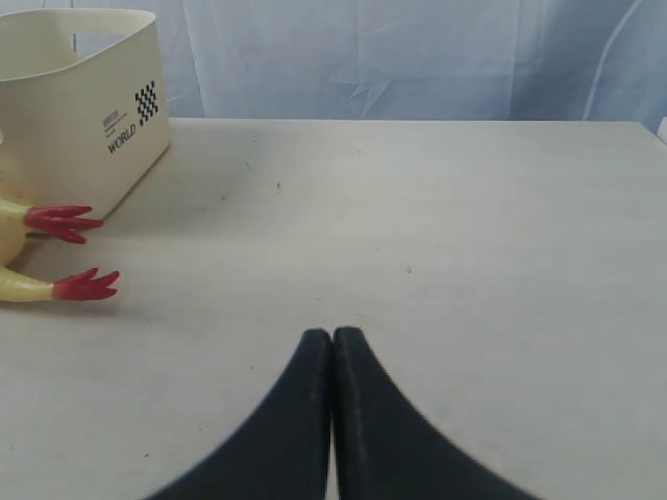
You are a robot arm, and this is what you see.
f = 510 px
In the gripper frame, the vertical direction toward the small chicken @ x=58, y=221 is down.
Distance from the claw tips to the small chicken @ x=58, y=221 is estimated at 12in.
